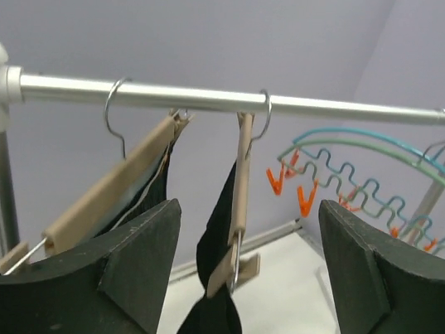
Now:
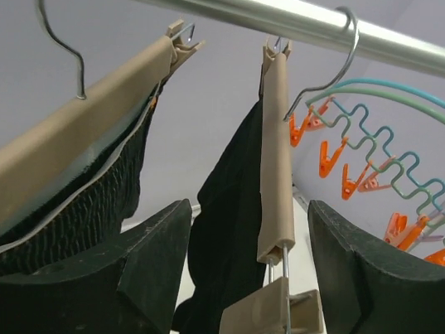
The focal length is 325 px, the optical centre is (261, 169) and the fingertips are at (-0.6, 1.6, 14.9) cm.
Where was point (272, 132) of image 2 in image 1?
[237, 170]
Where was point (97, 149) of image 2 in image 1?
[134, 190]
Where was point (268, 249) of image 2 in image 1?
[231, 235]
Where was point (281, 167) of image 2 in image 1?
[240, 183]
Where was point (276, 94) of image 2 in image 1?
[243, 142]
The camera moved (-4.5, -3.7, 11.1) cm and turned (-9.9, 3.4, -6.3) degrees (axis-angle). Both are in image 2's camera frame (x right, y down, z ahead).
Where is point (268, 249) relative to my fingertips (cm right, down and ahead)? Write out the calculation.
Match in image 1: (231, 235)
Lens distortion: small
Corrected for the turn = (231, 235) rotated by (9.9, -3.4, 6.3) degrees = (208, 174)
Shift in y = 174 - 249 = -75 px
Pixels from centre = 174 - 169 = 5 px
Depth = (focal length × move down - pixels from centre × move ahead) / shift = (325 × (-3.7) - 5 × 11.1) / (-75) = (-1202.5 - 55.5) / (-75) = -1258 / (-75) = 16.8 cm
Right of the camera = (x - centre x) × depth / focal length = (268 - 261) × 16.8 / 325 = 0.4 cm
Down from the camera = (y - centre y) × depth / focal length = (249 - 169) × 16.8 / 325 = 4.1 cm
From the fingertips = (right, down, depth) - fingertips = (0.4, 4.1, 16.8) - (-0.6, 1.6, 14.9) = (1.0, 2.5, 1.9) cm
Between the fingers? no
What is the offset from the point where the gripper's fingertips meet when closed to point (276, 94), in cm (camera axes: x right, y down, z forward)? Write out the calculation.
Match in image 1: (243, 142)
Lens distortion: small
Corrected for the turn = (243, 142) rotated by (9.9, -3.4, 6.3) degrees = (229, 81)
Shift in x = 229 - 276 = -47 px
Pixels from centre = 229 - 261 = -32 px
Depth = (focal length × move right - pixels from centre × move ahead) / shift = (325 × (-4.5) - (-32) × 11.1) / (-47) = (-1462.5 - (-355.2)) / (-47) = -1107.3 / (-47) = 23.6 cm
Right of the camera = (x - centre x) × depth / focal length = (276 - 261) × 23.6 / 325 = 1.1 cm
Down from the camera = (y - centre y) × depth / focal length = (94 - 169) × 23.6 / 325 = -5.4 cm
From the fingertips = (right, down, depth) - fingertips = (1.1, -5.4, 23.6) - (-0.6, 1.6, 14.9) = (1.7, -7.0, 8.7) cm
Between the fingers? no
